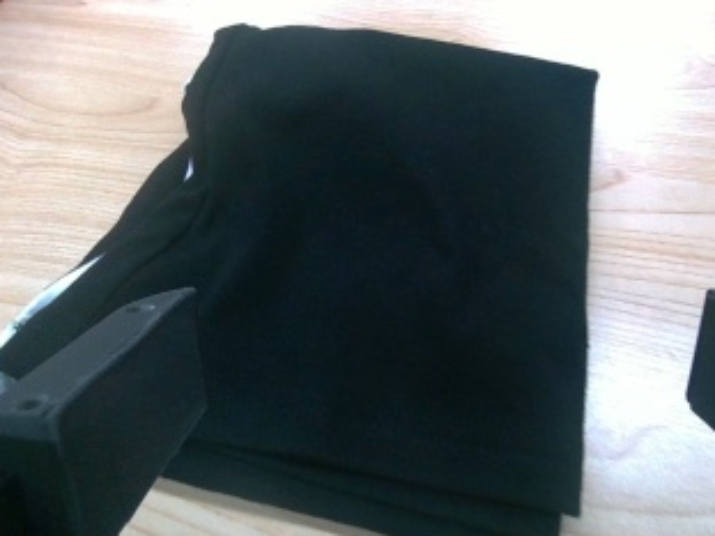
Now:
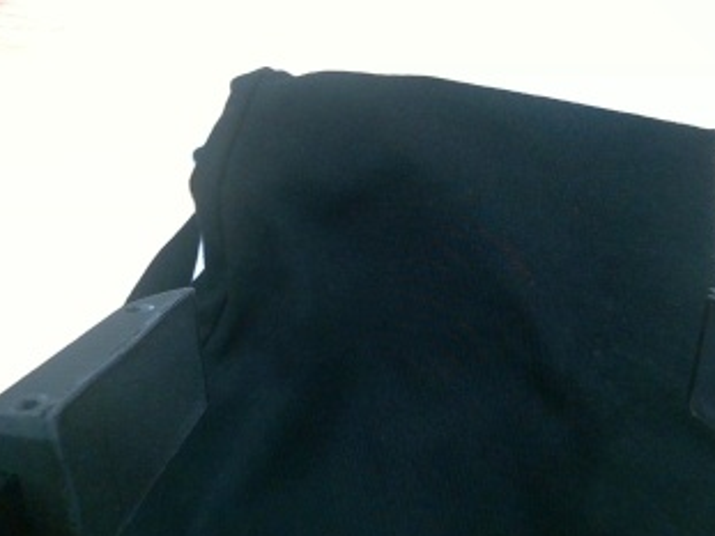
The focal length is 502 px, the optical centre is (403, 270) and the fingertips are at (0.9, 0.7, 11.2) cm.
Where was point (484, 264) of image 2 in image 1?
[401, 161]
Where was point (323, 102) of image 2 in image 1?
[284, 48]
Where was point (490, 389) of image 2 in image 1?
[403, 250]
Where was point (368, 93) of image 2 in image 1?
[320, 41]
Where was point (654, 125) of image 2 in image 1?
[544, 66]
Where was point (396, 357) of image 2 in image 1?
[335, 229]
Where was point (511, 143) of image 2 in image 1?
[427, 74]
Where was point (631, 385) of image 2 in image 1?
[507, 247]
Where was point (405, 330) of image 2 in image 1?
[342, 209]
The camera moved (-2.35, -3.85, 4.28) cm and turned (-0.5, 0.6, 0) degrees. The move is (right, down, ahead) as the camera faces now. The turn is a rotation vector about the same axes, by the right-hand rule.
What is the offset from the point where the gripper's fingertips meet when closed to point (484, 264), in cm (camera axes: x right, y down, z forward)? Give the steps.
In image 1: (401, 161)
Lens distortion: small
Without the rotation = (401, 161) rotated by (0.5, -0.6, 0) degrees = (396, 156)
Shift in y = 156 - 264 = -108 px
Pixels from centre = 156 - 270 = -114 px
Depth = (focal length * move down - pixels from centre * move ahead) / shift = (502 * (-3.85) - (-114) * 4.28) / (-108) = (-1932.7 - (-487.92)) / (-108) = -1444.78 / (-108) = 13.4 cm
Right of the camera = (x - centre x) * depth / focal length = (484 - 403) * 13.4 / 502 = 2.2 cm
Down from the camera = (y - centre y) * depth / focal length = (264 - 270) * 13.4 / 502 = -0.2 cm
Offset = (right, down, depth) - fingertips = (2.2, -0.2, 13.4) - (0.9, 0.7, 11.2) = (1.3, -0.9, 2.2) cm
Between the fingers? no
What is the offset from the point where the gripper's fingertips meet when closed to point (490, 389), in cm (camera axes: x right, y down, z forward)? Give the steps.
In image 1: (403, 250)
Lens distortion: small
Without the rotation = (403, 250) rotated by (0.5, -0.6, 0) degrees = (398, 246)
Shift in y = 246 - 389 = -143 px
Pixels from centre = 246 - 270 = -24 px
Depth = (focal length * move down - pixels from centre * move ahead) / shift = (502 * (-3.85) - (-24) * 4.28) / (-143) = (-1932.7 - (-102.72)) / (-143) = -1829.98 / (-143) = 12.8 cm
Right of the camera = (x - centre x) * depth / focal length = (490 - 403) * 12.8 / 502 = 2.2 cm
Down from the camera = (y - centre y) * depth / focal length = (389 - 270) * 12.8 / 502 = 3.0 cm
Offset = (right, down, depth) - fingertips = (2.2, 3.0, 12.8) - (0.9, 0.7, 11.2) = (1.3, 2.3, 1.6) cm
Between the fingers? no
